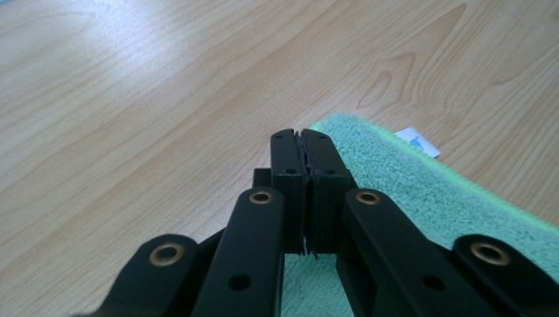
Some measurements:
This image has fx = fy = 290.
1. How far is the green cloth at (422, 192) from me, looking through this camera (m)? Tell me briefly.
0.123 m.
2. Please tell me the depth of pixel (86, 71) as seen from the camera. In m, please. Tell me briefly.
Somewhere near 0.170 m.
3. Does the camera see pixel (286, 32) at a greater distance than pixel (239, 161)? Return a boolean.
true
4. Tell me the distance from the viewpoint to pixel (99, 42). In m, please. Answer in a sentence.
That's 0.180 m.
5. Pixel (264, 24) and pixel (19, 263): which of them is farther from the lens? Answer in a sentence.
Pixel (264, 24) is the more distant one.
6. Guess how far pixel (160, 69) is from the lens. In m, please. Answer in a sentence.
I'd say 0.172 m.
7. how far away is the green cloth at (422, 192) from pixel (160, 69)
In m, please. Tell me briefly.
Roughly 0.158 m in a straight line.
